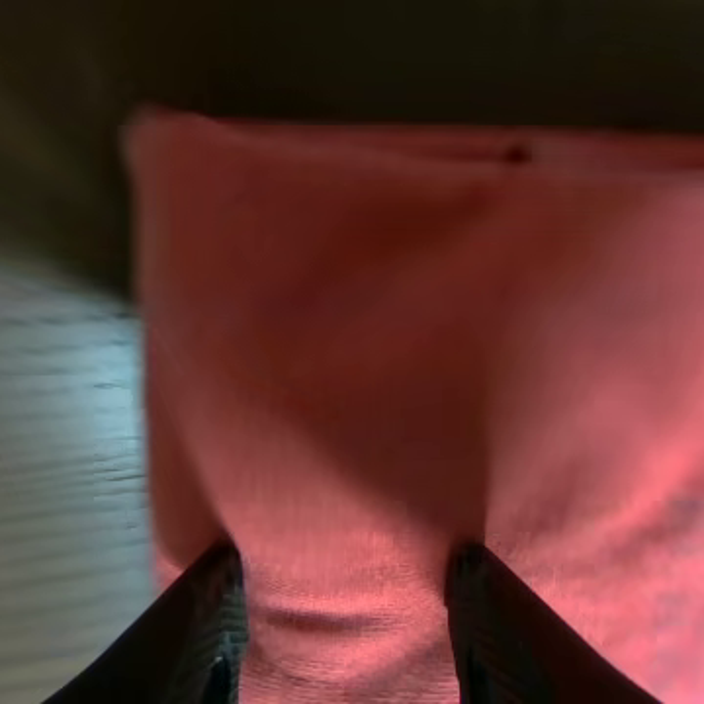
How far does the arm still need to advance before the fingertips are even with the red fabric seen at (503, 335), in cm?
About 2.6 cm
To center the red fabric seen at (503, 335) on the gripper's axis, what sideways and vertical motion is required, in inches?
Right 1.0 in, up 1.1 in
